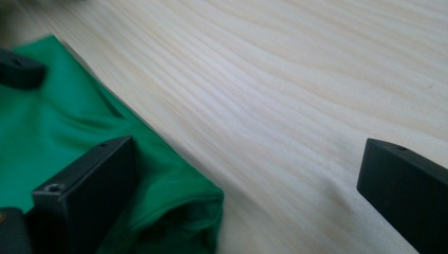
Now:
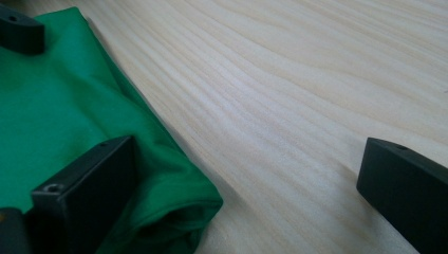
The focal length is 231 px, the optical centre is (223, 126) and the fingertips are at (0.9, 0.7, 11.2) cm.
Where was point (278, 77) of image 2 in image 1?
[279, 78]
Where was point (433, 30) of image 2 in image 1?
[418, 29]
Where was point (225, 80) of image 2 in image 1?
[230, 83]
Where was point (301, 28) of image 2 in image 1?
[298, 30]
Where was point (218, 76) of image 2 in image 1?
[223, 79]
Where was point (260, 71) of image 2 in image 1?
[262, 73]
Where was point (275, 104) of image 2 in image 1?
[278, 103]
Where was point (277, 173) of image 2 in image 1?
[285, 167]
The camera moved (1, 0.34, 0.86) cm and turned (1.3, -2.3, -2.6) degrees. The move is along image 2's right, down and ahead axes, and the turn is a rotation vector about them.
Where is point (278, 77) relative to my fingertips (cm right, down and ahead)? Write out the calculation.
In image 1: (279, 78)
Lens distortion: small
Corrected for the turn = (279, 78) rotated by (-1.3, 2.3, 2.6) degrees = (291, 86)
Shift in x = 291 - 278 = 13 px
Pixels from centre = 291 - 223 = 68 px
Depth = (focal length * move right - pixels from centre * move ahead) / shift = (231 * 1 - 68 * 0.86) / 13 = (231 - 58.48) / 13 = 172.52 / 13 = 13.3 cm
Right of the camera = (x - centre x) * depth / focal length = (278 - 223) * 13.3 / 231 = 3.2 cm
Down from the camera = (y - centre y) * depth / focal length = (77 - 126) * 13.3 / 231 = -2.8 cm
Offset = (right, down, depth) - fingertips = (3.2, -2.8, 13.3) - (0.9, 0.7, 11.2) = (2.3, -3.5, 2.1) cm
Between the fingers? no
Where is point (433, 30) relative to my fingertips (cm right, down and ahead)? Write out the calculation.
In image 1: (418, 29)
Lens distortion: small
Corrected for the turn = (418, 29) rotated by (-1.3, 2.3, 2.6) degrees = (437, 41)
Shift in y = 41 - 30 = 11 px
Pixels from centre = 41 - 126 = -85 px
Depth = (focal length * move down - pixels from centre * move ahead) / shift = (231 * 0.34 - (-85) * 0.86) / 11 = (78.54 - (-73.1)) / 11 = 151.64 / 11 = 13.8 cm
Right of the camera ≈ 12.7 cm
Down from the camera ≈ -5.8 cm
Offset = (right, down, depth) - fingertips = (12.7, -5.8, 13.8) - (0.9, 0.7, 11.2) = (11.8, -6.5, 2.6) cm
Between the fingers? no
